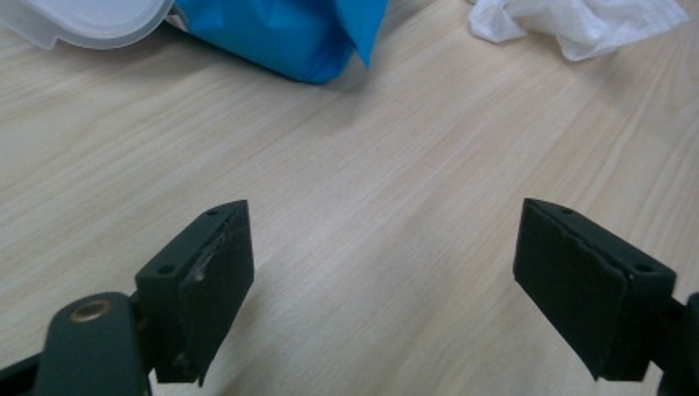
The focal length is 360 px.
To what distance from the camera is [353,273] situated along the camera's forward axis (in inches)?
4.92

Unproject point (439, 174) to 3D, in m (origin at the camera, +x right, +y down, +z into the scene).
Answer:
(0.038, -0.010, 0.153)

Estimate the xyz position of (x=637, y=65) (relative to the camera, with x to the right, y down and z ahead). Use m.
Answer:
(0.178, -0.083, 0.220)

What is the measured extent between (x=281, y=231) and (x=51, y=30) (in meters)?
0.118

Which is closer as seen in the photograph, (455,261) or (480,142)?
(455,261)

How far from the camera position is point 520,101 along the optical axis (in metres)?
0.185

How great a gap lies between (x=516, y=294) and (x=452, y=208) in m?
0.039

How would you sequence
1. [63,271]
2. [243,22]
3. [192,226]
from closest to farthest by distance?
[192,226] → [63,271] → [243,22]

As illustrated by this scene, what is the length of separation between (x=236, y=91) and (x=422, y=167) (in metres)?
0.088

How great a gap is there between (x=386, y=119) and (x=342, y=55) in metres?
0.034

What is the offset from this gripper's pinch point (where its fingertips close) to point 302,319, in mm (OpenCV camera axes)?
(-25, 31, 1)

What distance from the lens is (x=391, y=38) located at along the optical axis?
19.4cm

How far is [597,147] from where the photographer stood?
0.579 feet

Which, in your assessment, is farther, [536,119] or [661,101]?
[661,101]

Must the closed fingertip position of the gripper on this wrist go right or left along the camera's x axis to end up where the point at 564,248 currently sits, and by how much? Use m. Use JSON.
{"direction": "right", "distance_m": 0.038}

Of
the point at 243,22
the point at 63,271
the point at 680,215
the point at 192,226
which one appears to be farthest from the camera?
the point at 680,215

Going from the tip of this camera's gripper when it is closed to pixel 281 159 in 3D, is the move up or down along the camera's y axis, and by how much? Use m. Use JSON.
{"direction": "up", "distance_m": 0.023}

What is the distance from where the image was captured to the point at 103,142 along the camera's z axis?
13.5 cm

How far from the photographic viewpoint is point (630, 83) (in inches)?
8.22

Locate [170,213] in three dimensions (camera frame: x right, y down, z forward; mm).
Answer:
(-63, 5, 125)

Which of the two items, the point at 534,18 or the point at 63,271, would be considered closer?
the point at 63,271

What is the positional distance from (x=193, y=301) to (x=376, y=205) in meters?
0.085

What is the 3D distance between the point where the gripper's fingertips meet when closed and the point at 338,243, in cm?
2.3

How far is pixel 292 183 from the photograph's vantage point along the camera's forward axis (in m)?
0.139

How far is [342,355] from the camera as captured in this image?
0.111 meters

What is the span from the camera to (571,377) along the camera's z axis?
0.119 metres

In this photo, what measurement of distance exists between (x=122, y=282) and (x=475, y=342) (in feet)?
0.380
